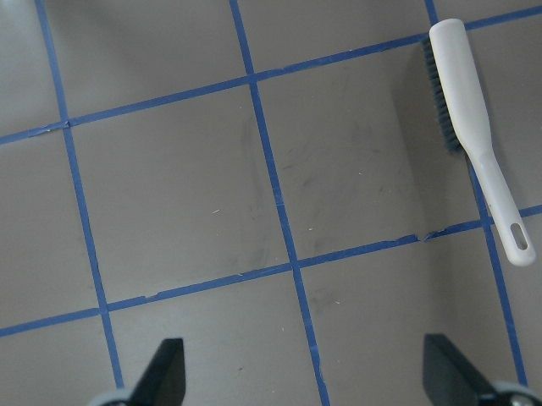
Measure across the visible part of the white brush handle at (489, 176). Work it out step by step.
True size ≈ 27.1 cm
Edges: (441, 21), (517, 265)
Size in the image = √((517 − 441)² + (265 − 21)²) = 256 px
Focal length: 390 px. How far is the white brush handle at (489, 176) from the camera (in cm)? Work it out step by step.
Depth = focal length × true size ÷ size in the image = 390 × 27.1 ÷ 256 = 41.3 cm
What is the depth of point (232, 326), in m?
0.484
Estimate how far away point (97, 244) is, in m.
0.492
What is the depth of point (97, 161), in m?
0.493
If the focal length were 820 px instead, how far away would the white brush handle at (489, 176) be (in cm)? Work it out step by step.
Depth = focal length × true size ÷ size in the image = 820 × 27.1 ÷ 256 = 86.8 cm
